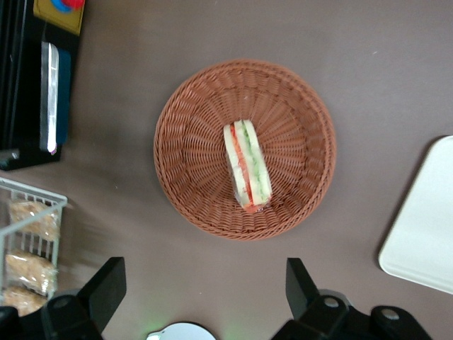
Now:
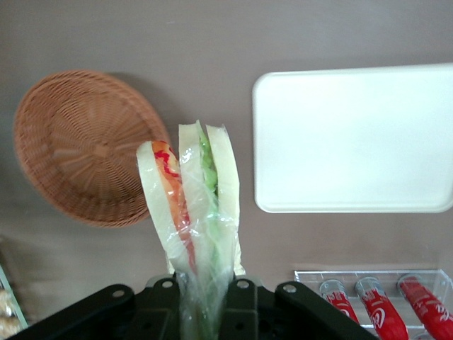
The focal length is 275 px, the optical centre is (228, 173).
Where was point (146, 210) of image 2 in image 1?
[268, 230]
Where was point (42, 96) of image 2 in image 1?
[217, 76]
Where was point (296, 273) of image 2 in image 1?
out of view
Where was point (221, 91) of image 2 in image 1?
[395, 135]
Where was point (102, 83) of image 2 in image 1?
[296, 87]
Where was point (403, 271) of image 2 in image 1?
out of view
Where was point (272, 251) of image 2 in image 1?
hidden
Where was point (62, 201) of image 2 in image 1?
[176, 190]
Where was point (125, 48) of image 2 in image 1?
[316, 60]
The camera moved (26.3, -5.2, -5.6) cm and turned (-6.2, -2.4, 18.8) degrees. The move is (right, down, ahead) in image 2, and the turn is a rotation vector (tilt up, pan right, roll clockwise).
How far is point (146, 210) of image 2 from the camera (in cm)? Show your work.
Same point in image 1: (268, 230)
Lens distortion: small
With the camera's turn undone = (268, 230) rotated by (6.2, 2.4, -18.8) degrees = (290, 183)
Parallax in x = 290 - 146 = 144 px
Pixels from centre = 290 - 228 = 62 px
Depth = (focal length * move right - pixels from centre * move ahead) / parallax = (275 * 26.3 - 62 * (-5.6)) / 144 = (7232.5 - (-347.2)) / 144 = 7579.7 / 144 = 52.6 cm
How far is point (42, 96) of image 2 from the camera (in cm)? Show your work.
Same point in image 1: (217, 76)
Lens distortion: small
With the camera's turn undone = (217, 76) rotated by (6.2, 2.4, -18.8) degrees = (191, 49)
Parallax in x = 191 - 42 = 149 px
Pixels from centre = 191 - 228 = -37 px
Depth = (focal length * move right - pixels from centre * move ahead) / parallax = (275 * 26.3 - (-37) * (-5.6)) / 149 = (7232.5 - 207.2) / 149 = 7025.3 / 149 = 47.1 cm
